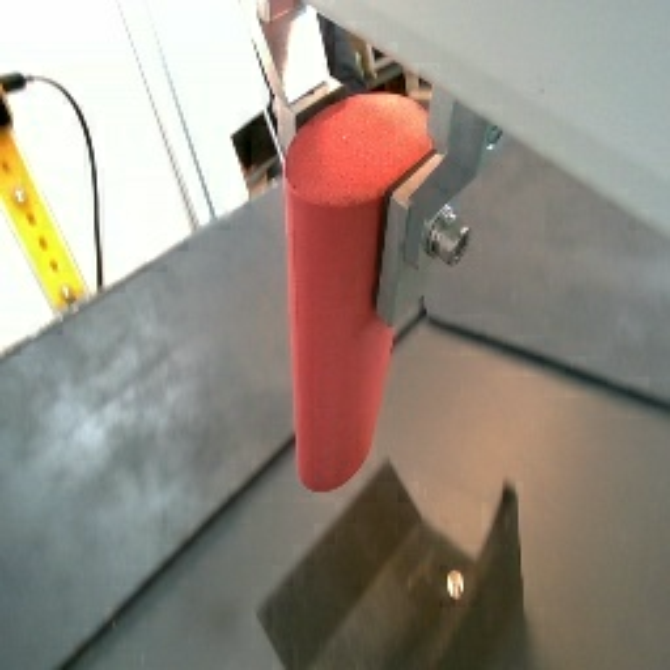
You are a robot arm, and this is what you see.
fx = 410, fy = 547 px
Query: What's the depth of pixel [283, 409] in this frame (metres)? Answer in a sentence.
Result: From the lens, pixel [283, 409] is about 0.412 metres away.
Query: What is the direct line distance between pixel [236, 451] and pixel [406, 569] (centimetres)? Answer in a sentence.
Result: The segment joining pixel [236, 451] and pixel [406, 569] has a length of 18.2 centimetres.
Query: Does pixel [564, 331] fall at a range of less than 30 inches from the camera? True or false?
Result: True.
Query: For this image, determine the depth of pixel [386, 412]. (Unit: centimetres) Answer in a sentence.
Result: From the lens, pixel [386, 412] is about 39.9 centimetres away.
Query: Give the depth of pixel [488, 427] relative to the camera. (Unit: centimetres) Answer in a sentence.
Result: From the viewpoint of this photo, pixel [488, 427] is 34.7 centimetres away.
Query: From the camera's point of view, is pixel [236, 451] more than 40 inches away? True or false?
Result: False.
